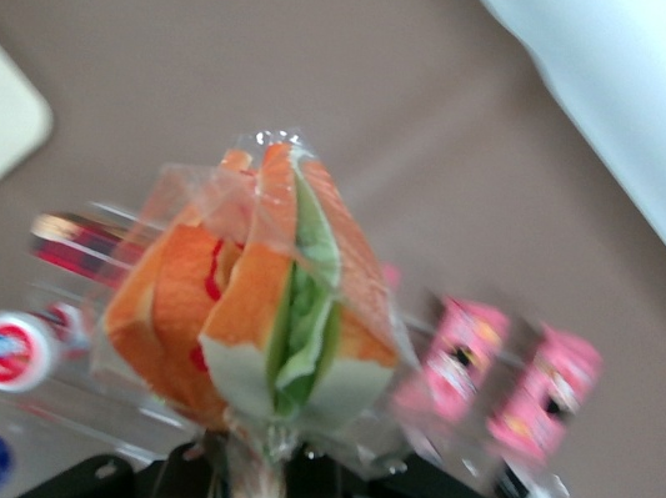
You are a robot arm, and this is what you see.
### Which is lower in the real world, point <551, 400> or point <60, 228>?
Point <551, 400>.

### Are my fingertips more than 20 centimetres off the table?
Yes.

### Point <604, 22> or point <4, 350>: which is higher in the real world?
Point <4, 350>.

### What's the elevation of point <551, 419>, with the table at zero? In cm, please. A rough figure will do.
Approximately 6 centimetres.

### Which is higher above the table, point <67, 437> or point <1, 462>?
Point <1, 462>.

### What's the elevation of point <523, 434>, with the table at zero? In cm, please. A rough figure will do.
Approximately 6 centimetres.

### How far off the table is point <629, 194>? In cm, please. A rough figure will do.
Approximately 0 centimetres.

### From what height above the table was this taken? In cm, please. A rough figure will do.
Approximately 52 centimetres.

